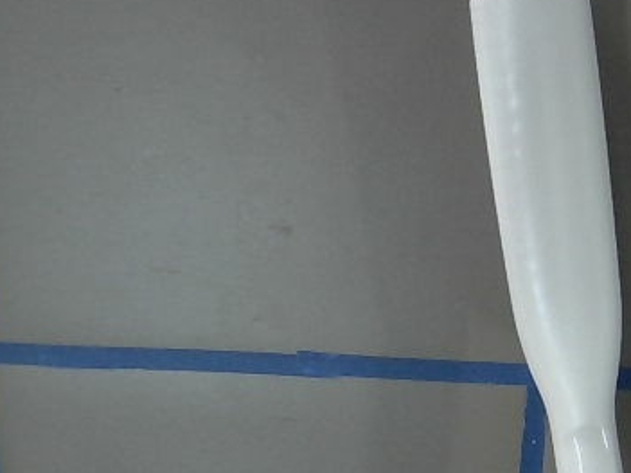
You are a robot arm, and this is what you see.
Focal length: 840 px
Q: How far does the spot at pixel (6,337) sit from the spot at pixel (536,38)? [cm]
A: about 25 cm
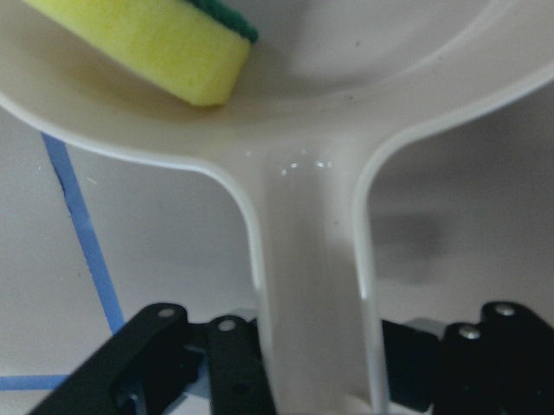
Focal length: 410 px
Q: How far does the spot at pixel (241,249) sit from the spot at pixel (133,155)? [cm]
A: about 7 cm
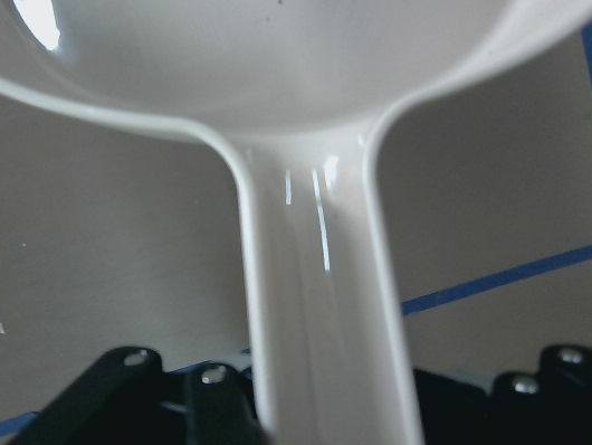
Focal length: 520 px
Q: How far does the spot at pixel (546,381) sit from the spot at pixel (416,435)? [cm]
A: about 3 cm
